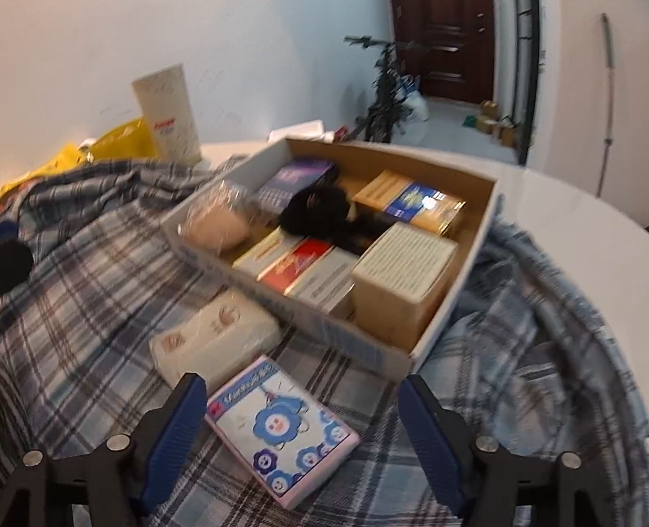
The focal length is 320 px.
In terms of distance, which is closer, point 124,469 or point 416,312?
point 124,469

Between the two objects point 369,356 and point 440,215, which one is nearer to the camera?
point 369,356

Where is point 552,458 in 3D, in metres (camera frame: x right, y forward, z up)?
(0.128, 0.118, -0.100)

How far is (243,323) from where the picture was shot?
7.22 inches

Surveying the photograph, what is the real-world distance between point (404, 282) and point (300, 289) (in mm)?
70

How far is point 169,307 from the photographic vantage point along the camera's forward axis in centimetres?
23.6

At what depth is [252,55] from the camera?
3.823ft

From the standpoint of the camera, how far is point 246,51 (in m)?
1.125

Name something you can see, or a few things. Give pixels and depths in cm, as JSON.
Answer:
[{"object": "white tissue pack", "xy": [215, 336], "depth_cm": 18.0}, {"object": "cardboard box", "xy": [441, 321], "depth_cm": 15.7}]

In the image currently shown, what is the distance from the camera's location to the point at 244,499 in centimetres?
12.8

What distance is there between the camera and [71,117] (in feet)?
1.870

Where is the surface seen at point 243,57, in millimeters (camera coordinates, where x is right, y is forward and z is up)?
(-314, 1115, 869)

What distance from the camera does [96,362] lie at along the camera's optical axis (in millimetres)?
196

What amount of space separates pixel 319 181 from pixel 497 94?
3.668m

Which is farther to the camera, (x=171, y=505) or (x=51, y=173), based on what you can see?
(x=51, y=173)

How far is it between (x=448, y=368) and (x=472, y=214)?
16.2 cm

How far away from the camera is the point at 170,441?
0.229ft

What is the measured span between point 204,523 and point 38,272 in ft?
1.100
